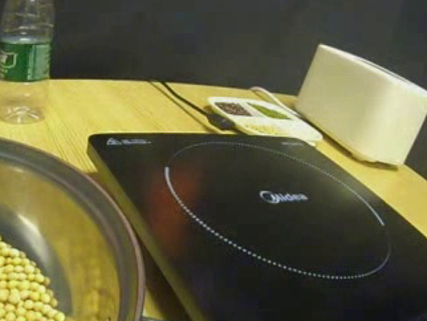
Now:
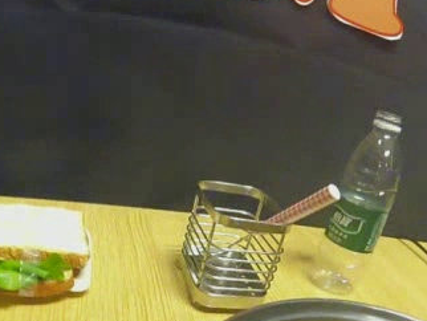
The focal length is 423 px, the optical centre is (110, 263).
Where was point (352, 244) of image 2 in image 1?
[15, 77]
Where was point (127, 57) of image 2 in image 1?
out of view
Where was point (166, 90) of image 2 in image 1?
out of view
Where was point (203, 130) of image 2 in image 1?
out of view
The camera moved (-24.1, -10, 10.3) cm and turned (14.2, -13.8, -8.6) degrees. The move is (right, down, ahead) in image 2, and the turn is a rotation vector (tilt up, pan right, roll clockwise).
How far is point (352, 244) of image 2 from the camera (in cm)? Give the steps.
Same point in image 1: (15, 77)
Lens distortion: too large to triangulate
Depth by eye: about 42.0 cm
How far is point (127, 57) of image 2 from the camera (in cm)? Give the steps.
Same point in image 1: out of view, so can't triangulate
Depth by eye: about 56.4 cm
